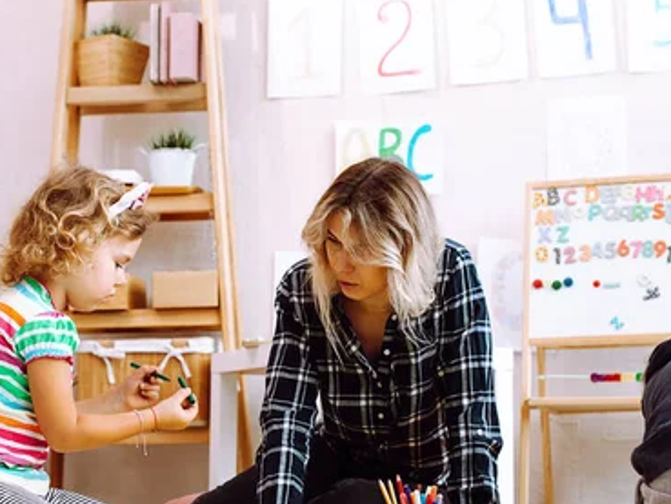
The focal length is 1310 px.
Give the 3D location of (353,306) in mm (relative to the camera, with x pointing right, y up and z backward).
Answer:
(28, -84, -2026)

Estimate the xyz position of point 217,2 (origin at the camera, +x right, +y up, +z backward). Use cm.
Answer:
(-32, 67, -354)

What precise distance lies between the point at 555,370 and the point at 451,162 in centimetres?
60

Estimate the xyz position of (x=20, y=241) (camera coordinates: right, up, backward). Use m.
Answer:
(-0.47, 0.02, -1.94)

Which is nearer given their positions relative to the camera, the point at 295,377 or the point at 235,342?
the point at 295,377

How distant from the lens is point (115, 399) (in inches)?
80.5

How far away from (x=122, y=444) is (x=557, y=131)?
139 cm

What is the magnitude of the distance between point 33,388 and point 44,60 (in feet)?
6.68

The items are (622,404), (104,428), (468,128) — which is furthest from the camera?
(468,128)

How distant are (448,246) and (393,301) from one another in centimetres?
19

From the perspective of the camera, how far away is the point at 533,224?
320 centimetres

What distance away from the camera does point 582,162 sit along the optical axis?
11.0 ft

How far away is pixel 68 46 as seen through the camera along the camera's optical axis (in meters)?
3.39

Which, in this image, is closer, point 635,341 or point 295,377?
point 295,377

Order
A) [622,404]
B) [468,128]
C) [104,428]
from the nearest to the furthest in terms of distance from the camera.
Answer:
[104,428]
[622,404]
[468,128]

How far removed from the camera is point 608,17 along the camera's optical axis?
3361mm

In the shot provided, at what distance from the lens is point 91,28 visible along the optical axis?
3646 mm

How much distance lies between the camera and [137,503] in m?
3.45

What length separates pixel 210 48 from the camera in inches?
130

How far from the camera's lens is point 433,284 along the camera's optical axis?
193 cm

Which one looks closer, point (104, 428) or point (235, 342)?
point (104, 428)

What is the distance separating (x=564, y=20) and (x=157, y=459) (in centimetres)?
156

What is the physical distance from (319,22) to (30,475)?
1.89 m
